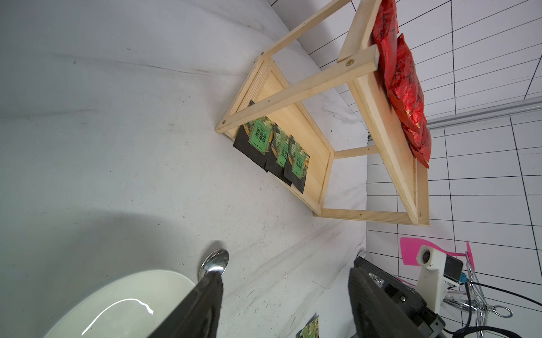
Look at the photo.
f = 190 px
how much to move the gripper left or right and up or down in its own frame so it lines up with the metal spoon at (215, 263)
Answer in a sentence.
The sideways and vertical offset from the gripper's axis to the metal spoon at (215, 263) is 8.4cm left and 12.3cm down.
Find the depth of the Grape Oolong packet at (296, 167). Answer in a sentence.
Along the camera's viewing axis, the Grape Oolong packet at (296, 167) is 40.0cm out.
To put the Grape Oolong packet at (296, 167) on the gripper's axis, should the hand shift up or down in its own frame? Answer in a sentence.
In gripper coordinates, pointing straight at the Grape Oolong packet at (296, 167) requires the gripper to move down.
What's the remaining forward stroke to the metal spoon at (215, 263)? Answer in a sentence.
Along the tool axis, the metal spoon at (215, 263) sits beyond the tool tip by 10.5cm.
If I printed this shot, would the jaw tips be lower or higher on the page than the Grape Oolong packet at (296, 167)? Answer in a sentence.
The jaw tips are lower in the shot.
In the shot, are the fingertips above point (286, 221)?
No.
